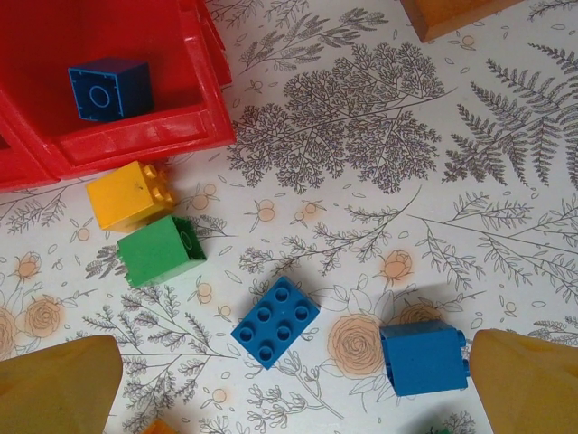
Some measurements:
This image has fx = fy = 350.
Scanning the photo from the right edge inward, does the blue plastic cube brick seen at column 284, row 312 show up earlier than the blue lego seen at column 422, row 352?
no
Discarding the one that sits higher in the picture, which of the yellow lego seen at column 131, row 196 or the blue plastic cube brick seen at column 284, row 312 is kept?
the blue plastic cube brick
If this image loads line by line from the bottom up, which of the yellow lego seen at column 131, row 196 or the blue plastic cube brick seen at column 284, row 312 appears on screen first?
the blue plastic cube brick
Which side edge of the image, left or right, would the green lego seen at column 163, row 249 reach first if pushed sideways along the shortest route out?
left
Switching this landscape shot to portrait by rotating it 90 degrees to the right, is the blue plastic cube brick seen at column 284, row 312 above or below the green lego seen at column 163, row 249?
below
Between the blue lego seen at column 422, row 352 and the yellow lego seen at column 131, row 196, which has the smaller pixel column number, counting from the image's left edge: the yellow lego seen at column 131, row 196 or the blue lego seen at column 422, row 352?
the yellow lego
